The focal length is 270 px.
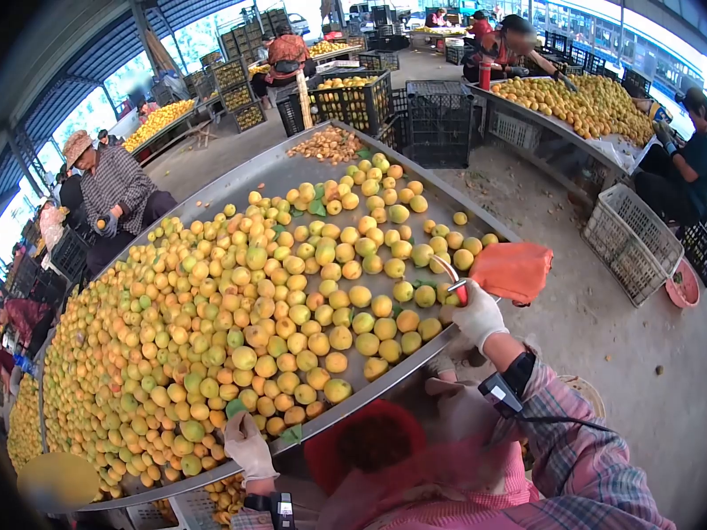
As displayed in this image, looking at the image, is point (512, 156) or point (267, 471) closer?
point (267, 471)

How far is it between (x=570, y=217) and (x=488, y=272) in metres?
1.10

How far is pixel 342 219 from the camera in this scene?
788 millimetres

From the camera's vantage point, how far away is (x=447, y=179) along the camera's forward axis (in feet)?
4.55

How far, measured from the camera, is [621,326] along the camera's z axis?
723 millimetres

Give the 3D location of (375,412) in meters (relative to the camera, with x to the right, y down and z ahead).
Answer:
(0.056, 0.421, 0.690)

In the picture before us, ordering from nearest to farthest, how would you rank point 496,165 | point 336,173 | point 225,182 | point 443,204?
1. point 443,204
2. point 336,173
3. point 225,182
4. point 496,165

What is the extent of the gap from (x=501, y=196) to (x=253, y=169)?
124.0cm

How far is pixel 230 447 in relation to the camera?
13.85 inches

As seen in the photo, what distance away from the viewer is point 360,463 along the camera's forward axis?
2.068 ft

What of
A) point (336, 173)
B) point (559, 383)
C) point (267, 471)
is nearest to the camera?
point (559, 383)

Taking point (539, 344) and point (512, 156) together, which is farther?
point (512, 156)

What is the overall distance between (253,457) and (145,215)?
1.33 m

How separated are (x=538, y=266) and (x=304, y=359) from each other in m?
0.50

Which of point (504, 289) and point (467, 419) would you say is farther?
point (504, 289)

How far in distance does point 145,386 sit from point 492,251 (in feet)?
2.98

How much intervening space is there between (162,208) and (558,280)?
5.863 ft

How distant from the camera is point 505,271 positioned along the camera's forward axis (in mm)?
486

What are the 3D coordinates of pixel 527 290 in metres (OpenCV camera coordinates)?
(0.345, 0.051, 0.457)

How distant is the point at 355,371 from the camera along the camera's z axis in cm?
51.2

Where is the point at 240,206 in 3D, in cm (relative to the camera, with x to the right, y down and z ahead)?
(-46.7, -24.0, 103.7)

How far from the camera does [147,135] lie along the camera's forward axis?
2339 mm

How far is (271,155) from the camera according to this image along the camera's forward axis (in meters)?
1.09
